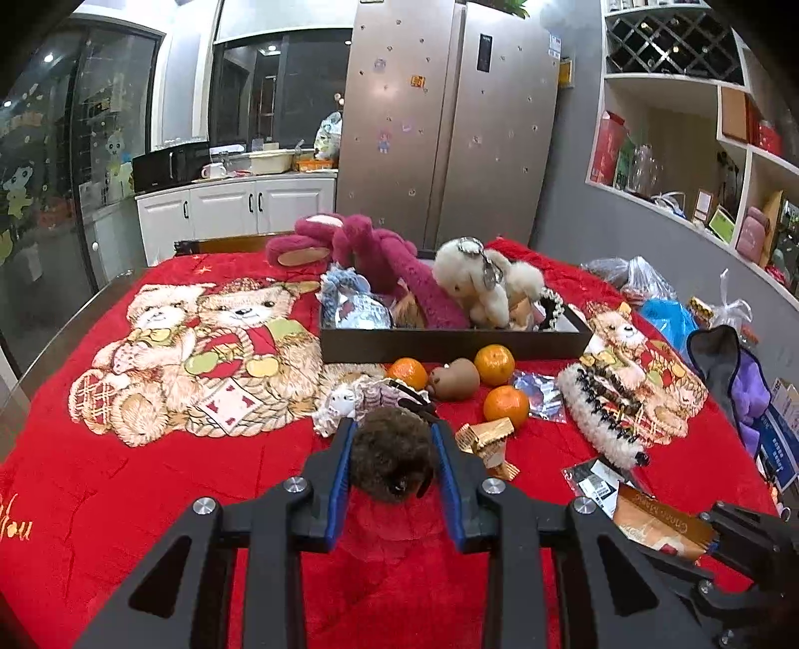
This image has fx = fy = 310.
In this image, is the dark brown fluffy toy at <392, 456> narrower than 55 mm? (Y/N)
Y
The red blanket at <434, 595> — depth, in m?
Around 0.132 m.
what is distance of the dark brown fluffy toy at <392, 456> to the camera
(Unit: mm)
Around 95 mm.
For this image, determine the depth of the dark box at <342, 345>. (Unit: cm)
27.8 cm, roughly.
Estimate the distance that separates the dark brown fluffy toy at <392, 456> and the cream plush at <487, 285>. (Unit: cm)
Around 21.3 cm, point to point.
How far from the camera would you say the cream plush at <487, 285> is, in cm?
Looks like 26.8 cm.
